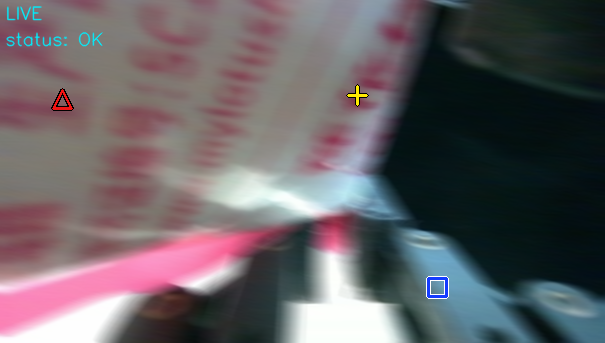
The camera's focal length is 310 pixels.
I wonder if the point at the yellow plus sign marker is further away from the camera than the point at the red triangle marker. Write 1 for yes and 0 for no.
1
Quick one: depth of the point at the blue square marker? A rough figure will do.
59 mm
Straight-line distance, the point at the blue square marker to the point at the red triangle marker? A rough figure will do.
69 mm
